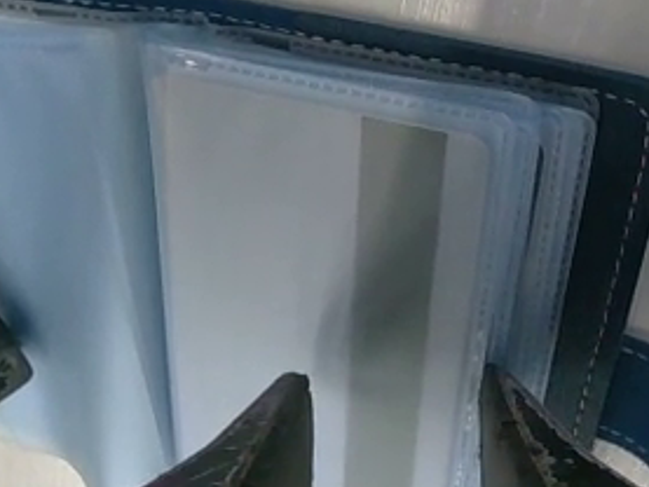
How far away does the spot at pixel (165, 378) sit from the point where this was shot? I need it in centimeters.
About 18.0 cm.
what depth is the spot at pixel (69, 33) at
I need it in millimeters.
About 153 mm.
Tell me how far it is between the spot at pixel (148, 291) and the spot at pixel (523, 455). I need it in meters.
About 0.088 m.
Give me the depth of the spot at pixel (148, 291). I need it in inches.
About 6.7 in.
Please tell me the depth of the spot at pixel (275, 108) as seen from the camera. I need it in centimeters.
About 14.2 cm.
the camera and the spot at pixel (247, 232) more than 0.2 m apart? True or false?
False.
